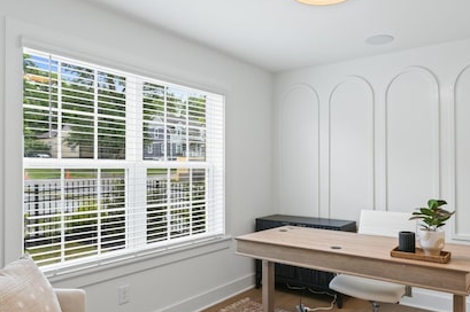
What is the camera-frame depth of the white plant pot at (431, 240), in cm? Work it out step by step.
Edges: (418, 242), (445, 242)
Physical size parallel to the image plane ≈ 14.9 cm
Size in the image = 445 − 418 = 27 px
Focal length ≈ 360 px
Depth = focal length × physical size / size in the image = 360 × 14.9 / 27 = 198.7 cm
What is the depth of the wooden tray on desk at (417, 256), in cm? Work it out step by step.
Edges: (390, 252), (451, 258)
Physical size parallel to the image plane ≈ 33.9 cm
Size in the image = √((451 − 390)² + (258 − 252)²) = 61 px
Depth = focal length × physical size / size in the image = 360 × 33.9 / 61 = 200.1 cm
